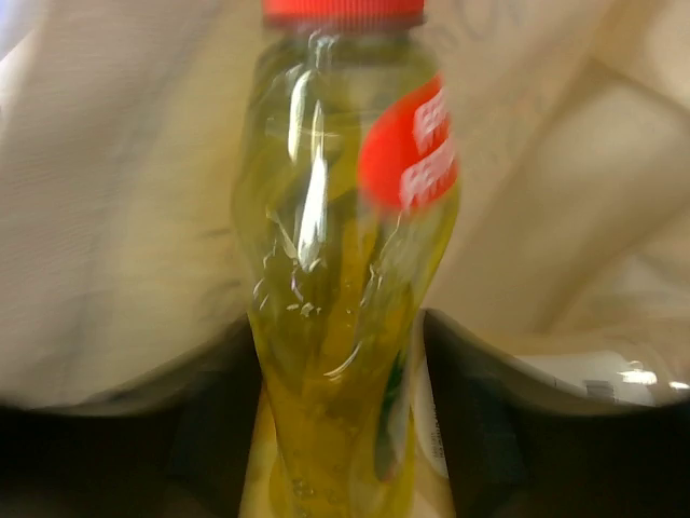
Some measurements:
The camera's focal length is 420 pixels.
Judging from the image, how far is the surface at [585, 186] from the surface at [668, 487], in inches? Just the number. 9.8
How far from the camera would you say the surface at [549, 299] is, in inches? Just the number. 10.0
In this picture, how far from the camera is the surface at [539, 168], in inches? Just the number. 10.5
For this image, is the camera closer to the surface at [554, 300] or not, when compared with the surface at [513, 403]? no
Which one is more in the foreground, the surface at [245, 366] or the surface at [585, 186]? surface at [245, 366]
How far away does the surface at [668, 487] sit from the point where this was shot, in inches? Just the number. 1.7
